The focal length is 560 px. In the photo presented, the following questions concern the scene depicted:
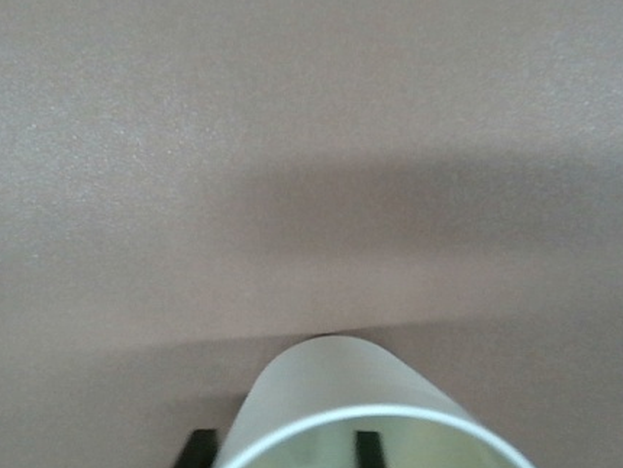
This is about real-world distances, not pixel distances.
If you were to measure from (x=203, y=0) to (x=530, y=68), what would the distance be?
102 mm

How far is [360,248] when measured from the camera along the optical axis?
18.0 centimetres

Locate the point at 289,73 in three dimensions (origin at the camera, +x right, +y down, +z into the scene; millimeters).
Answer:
(-7, -49, 174)

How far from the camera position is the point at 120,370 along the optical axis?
0.598 ft

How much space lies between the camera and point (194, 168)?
0.176 meters

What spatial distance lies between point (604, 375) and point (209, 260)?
13.9cm

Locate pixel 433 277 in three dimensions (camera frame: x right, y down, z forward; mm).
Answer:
(40, 14, 182)

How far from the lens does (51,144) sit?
0.572 ft

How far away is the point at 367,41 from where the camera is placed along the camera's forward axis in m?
0.174

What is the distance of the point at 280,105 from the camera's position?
0.574 feet

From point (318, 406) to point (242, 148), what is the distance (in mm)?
90

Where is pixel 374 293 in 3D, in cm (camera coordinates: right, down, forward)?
(2.0, 1.9, 18.2)

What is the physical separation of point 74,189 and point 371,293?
0.099m

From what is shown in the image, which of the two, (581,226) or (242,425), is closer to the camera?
(242,425)

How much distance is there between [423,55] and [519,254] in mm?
70

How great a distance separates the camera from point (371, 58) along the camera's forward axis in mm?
174

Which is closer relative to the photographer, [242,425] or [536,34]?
[242,425]

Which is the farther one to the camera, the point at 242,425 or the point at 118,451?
the point at 118,451

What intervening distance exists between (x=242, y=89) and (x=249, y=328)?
7.5 cm

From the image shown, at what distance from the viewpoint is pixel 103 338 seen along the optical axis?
18.1 centimetres

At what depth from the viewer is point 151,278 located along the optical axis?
179mm
